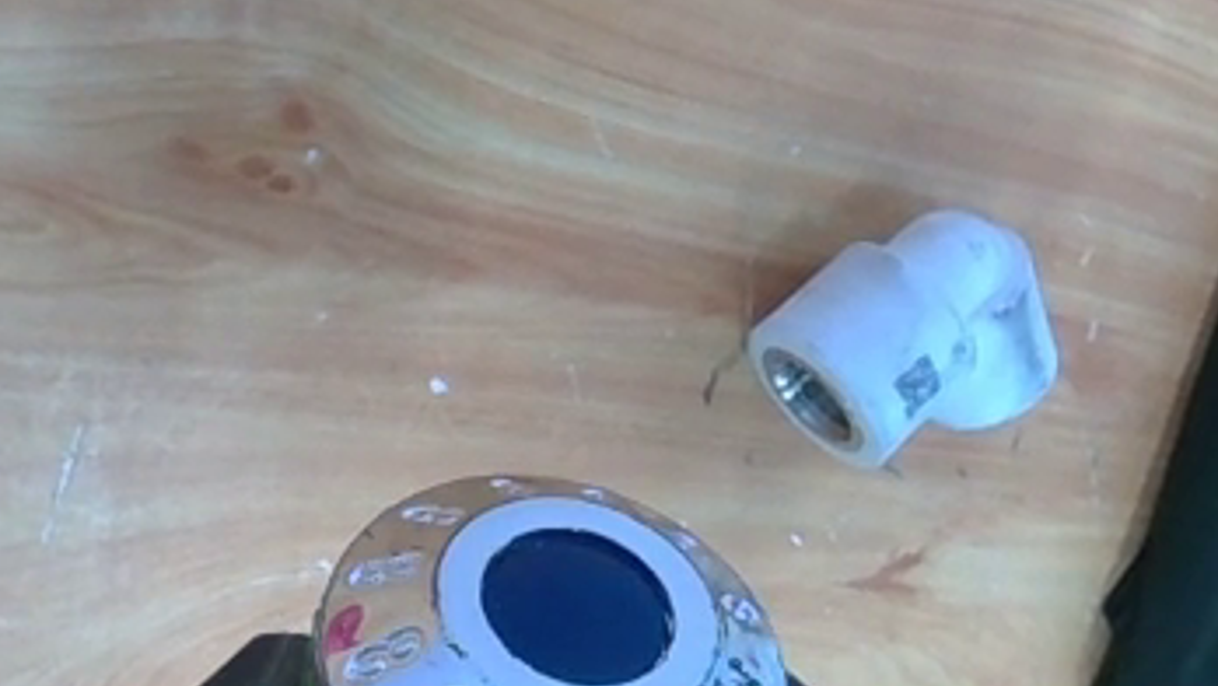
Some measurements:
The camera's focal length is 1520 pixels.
Which way should the white fitting at (911,344) slide to get closer to the centre of the photo, right or left? Format: JSON Answer: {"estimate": "left"}
Where should a text box go to avoid covering the white fitting at (911,344), left or right? Format: JSON Answer: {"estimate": "left"}
